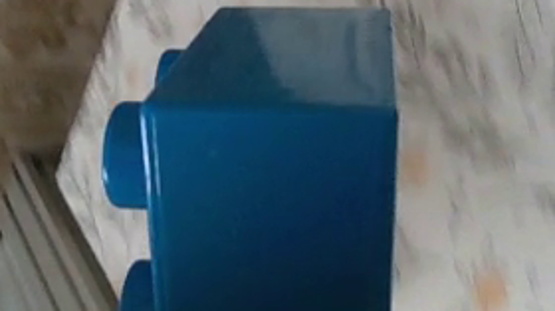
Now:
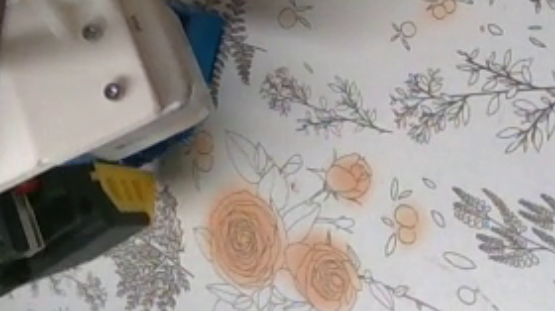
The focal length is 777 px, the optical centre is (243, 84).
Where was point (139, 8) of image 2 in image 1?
moved
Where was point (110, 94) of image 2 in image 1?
out of view
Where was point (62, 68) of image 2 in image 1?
out of view
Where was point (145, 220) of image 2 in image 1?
out of view
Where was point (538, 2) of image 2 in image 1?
out of view
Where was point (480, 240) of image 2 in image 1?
out of view
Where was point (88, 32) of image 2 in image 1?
out of view
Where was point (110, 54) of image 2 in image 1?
out of view
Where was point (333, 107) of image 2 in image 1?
out of view
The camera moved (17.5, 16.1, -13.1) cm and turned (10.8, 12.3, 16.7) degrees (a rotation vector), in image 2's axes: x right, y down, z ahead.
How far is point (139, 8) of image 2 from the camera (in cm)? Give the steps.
In image 1: it moved, so can't triangulate
Depth by eye ~ 22.7 cm
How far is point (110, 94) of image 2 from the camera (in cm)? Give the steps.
In image 1: out of view, so can't triangulate
Depth by eye ~ 22.4 cm
